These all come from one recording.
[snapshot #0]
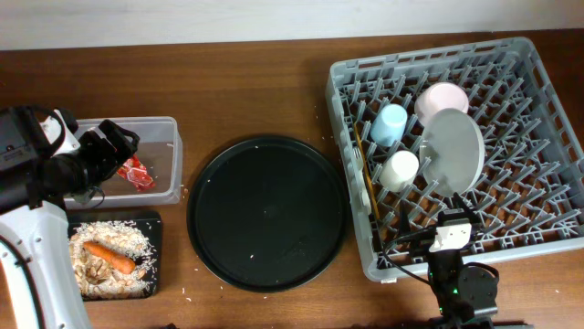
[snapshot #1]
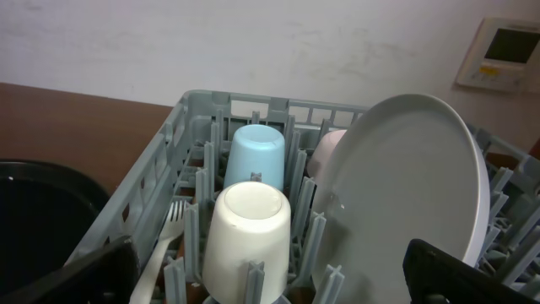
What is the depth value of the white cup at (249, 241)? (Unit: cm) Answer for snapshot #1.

about 18.9cm

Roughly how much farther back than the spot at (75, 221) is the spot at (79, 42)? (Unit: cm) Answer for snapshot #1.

about 26.9cm

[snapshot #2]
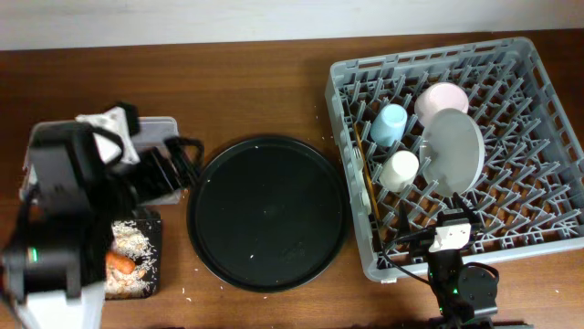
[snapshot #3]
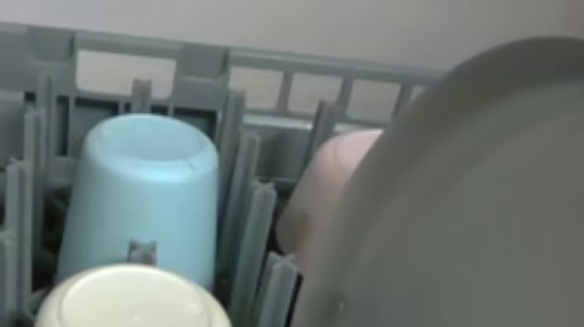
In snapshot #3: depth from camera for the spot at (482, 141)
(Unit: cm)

about 27.4cm

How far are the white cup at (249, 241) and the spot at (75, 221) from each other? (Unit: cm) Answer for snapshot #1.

about 23.4cm

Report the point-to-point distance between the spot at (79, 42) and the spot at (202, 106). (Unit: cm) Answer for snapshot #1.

about 36.0cm

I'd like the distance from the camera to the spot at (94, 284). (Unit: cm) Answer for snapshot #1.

about 7.2cm

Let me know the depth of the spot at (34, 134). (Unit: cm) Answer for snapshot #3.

about 36.1cm

